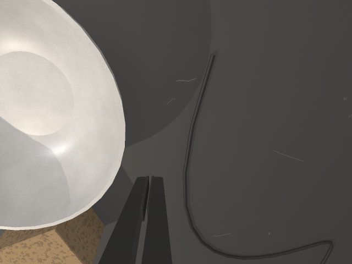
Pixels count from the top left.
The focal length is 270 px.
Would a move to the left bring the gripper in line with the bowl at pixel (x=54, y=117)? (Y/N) Y
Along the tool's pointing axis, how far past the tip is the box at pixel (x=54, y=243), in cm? 7.7 centimeters
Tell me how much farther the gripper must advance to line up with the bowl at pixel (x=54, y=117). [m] 0.132 meters
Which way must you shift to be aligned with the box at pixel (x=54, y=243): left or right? left
